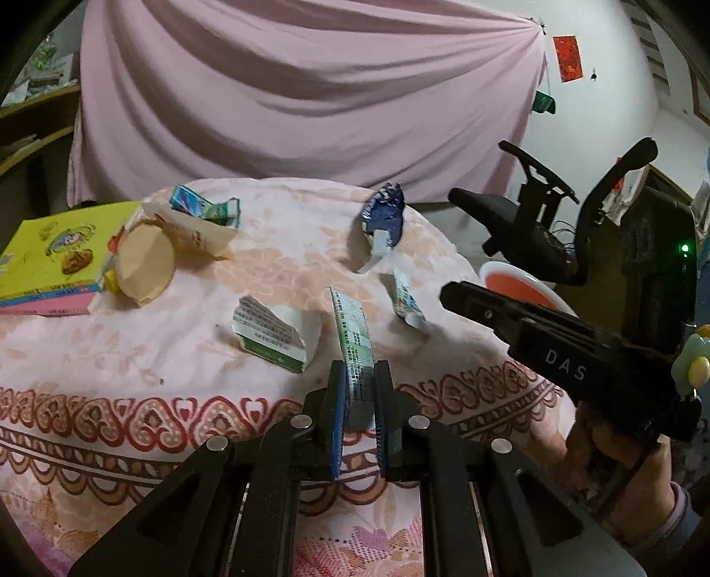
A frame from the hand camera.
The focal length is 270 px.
Between the carton at (352, 350) and point (396, 465), what's the distance in inches? Leave out the unit.
2.5
Of the two, point (159, 139) and the carton at (352, 350), which one is farther back?
point (159, 139)
Point (200, 442): more than 8 inches from the lens or not? True or false?
false
Find the distance between point (492, 412) and the camera. Use inches. Leave out the unit.
5.8
Quick one: depth of point (283, 237) in inches? Leave out the unit.
8.7
closest to cam between point (396, 465) and point (126, 331)?
point (396, 465)
